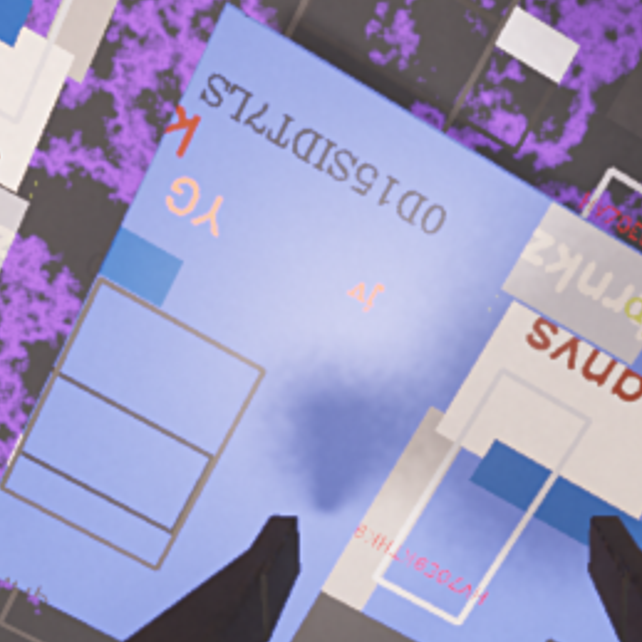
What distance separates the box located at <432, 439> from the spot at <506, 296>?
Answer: My estimate is 4.5 centimeters.
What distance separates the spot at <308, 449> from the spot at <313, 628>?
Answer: My estimate is 5.6 centimeters.
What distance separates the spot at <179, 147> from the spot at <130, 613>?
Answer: My estimate is 13.7 centimeters.
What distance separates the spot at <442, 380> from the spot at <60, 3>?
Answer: My estimate is 17.1 centimeters.
